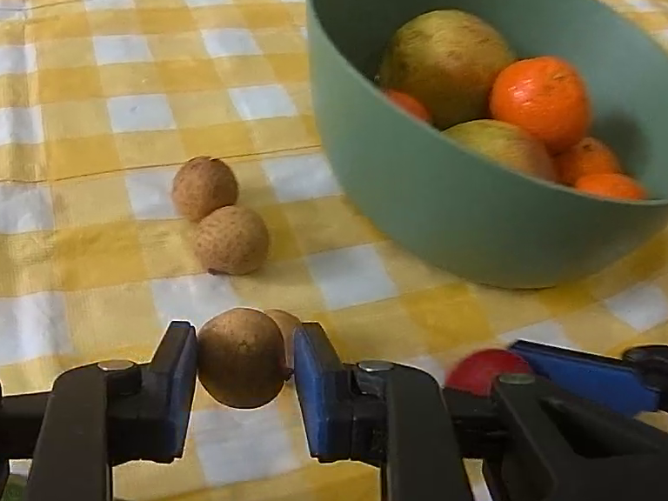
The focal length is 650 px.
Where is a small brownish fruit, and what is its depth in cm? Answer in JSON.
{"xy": [242, 344], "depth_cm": 14.0}
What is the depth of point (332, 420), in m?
0.10
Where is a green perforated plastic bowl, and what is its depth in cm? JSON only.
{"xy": [498, 226], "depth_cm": 20.5}
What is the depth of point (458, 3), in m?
0.33
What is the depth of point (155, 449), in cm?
9.9
